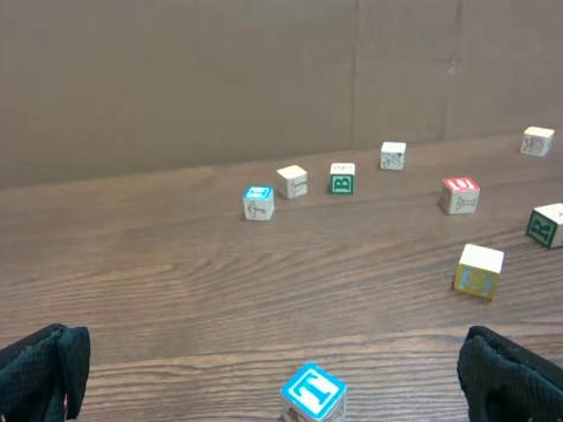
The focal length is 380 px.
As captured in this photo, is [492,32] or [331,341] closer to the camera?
[331,341]

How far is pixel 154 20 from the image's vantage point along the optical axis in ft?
1.75

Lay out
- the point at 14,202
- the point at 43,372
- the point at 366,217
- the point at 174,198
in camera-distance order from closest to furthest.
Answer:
the point at 43,372
the point at 366,217
the point at 174,198
the point at 14,202

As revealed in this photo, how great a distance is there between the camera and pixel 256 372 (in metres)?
0.28

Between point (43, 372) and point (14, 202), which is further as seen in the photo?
point (14, 202)

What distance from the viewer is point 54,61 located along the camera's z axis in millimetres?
556

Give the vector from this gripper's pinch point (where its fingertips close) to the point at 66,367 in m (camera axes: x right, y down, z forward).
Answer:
(-0.044, 0.003, -0.008)

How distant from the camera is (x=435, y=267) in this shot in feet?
1.21

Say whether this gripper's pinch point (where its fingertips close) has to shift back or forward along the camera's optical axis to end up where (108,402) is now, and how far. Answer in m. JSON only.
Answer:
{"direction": "forward", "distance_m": 0.169}

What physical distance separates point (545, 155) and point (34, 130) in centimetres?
79.3

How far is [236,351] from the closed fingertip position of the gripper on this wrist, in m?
0.22

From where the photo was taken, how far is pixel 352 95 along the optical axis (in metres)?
0.60

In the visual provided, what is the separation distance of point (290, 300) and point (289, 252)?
0.07m

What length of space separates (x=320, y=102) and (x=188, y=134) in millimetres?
219

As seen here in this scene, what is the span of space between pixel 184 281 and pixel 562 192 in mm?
450

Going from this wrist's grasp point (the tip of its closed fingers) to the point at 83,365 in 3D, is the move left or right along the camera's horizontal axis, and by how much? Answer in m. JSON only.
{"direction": "left", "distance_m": 0.045}

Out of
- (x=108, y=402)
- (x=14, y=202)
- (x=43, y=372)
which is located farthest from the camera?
(x=14, y=202)

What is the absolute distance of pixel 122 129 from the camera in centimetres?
61.3

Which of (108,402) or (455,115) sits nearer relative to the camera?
(108,402)

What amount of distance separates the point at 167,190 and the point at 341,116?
0.968 feet

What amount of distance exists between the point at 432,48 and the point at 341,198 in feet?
0.90

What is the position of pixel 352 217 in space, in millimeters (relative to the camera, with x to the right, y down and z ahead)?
(82, 8, 453)

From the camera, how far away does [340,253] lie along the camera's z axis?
39.7cm

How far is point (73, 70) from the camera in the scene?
0.56 metres

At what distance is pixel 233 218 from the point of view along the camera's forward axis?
0.47m

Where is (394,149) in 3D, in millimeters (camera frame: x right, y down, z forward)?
(158, -86, 546)

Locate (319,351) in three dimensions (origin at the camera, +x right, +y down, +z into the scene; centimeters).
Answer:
(2.9, 10.7, 29.3)
